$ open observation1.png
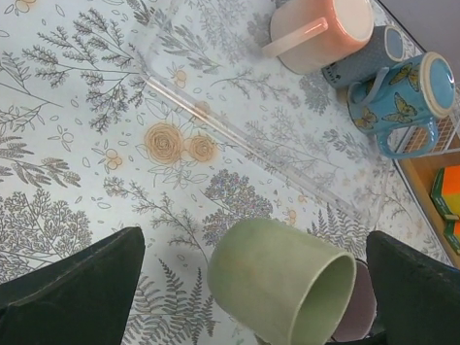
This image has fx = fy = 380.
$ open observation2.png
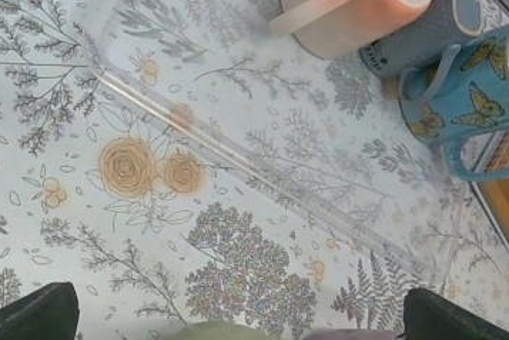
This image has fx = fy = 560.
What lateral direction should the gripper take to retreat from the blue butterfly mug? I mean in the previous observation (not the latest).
left

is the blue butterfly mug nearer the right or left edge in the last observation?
right

